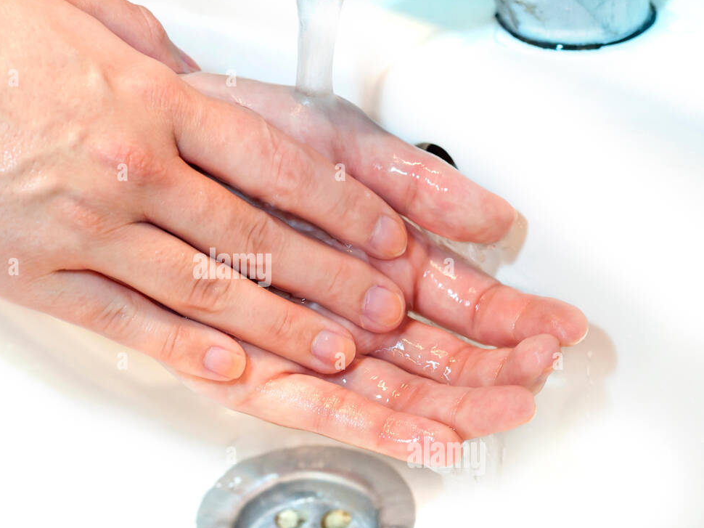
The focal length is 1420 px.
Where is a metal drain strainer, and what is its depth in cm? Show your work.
Pixel: (306, 516)
Endpoints: (197, 527), (414, 506)
Span in the image = sqrt((414 - 197)^2 + (527 - 506)^2) = 218 px
Physical span: about 6.5 cm
Depth = focal length * physical span / span in the image = 1420 * 6.5 / 218 = 42.3 cm
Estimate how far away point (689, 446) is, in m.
0.380
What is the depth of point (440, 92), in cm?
42.4
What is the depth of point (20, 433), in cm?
43.7
